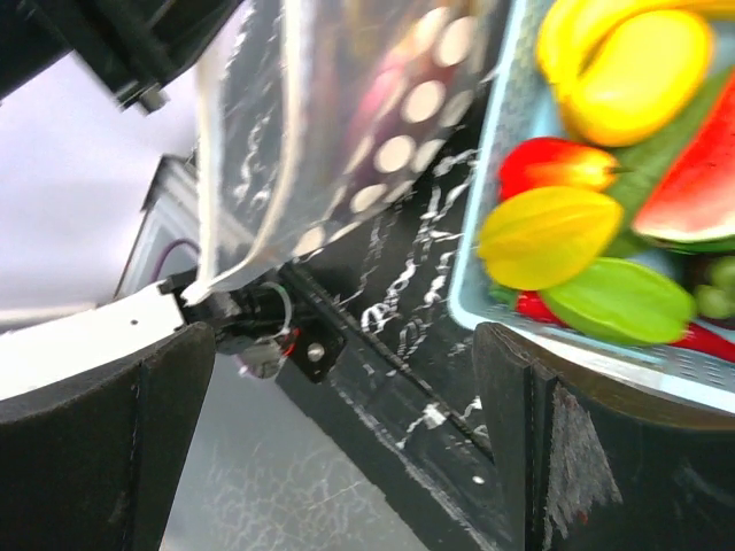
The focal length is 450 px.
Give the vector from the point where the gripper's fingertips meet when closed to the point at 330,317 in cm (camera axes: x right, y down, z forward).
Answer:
(-3.4, 2.5, 35.5)

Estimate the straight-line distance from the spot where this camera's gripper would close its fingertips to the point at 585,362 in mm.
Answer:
207

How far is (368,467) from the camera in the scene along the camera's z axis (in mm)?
482

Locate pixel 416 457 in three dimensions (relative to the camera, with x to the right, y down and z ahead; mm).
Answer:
(48, 178, 451)

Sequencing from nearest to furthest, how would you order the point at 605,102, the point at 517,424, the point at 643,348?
the point at 517,424 → the point at 605,102 → the point at 643,348

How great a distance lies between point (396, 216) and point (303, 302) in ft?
0.50

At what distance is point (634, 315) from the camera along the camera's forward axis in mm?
289

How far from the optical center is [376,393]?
1.567 ft

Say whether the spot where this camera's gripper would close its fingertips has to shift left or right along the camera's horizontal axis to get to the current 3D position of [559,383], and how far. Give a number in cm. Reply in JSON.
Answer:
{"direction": "right", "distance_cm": 4.7}

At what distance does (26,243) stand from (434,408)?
22.34 inches

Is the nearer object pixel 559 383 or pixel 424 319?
pixel 559 383

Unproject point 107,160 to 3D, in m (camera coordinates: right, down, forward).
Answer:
(-0.350, -0.161, 0.601)

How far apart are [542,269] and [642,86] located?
0.12 metres

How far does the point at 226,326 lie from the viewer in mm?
422

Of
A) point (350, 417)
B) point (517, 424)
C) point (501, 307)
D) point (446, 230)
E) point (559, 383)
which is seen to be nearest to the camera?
point (559, 383)

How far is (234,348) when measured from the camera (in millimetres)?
459

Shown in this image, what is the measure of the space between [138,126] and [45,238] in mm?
198

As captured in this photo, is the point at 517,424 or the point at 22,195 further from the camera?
the point at 22,195

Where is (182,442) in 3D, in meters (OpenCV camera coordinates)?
(-0.050, 0.044, 0.120)

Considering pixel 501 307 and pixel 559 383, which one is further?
pixel 501 307

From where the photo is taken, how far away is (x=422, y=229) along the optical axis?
444 mm

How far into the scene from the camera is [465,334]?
421 mm

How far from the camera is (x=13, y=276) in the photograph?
607 mm

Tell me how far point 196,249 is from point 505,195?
0.46m

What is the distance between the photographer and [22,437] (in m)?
0.06

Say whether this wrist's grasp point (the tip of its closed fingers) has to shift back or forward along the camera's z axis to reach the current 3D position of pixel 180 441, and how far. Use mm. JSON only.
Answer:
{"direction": "back", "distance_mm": 30}

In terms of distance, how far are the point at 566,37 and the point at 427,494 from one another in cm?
41.3
